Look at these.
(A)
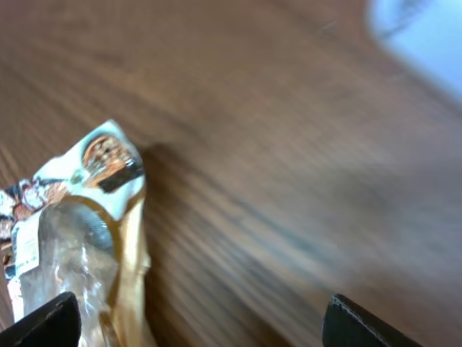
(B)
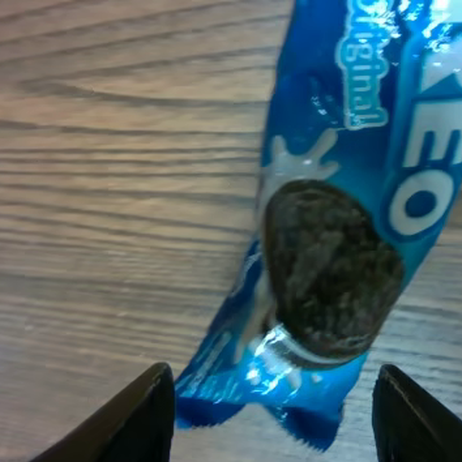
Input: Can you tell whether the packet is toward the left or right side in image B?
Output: right
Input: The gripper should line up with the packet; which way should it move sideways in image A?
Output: left
